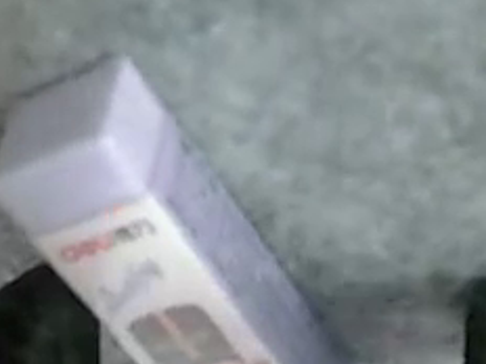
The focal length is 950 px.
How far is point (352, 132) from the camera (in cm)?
10.6
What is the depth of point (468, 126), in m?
0.102
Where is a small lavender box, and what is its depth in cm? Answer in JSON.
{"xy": [166, 270], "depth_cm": 11.1}
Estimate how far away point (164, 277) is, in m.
0.112
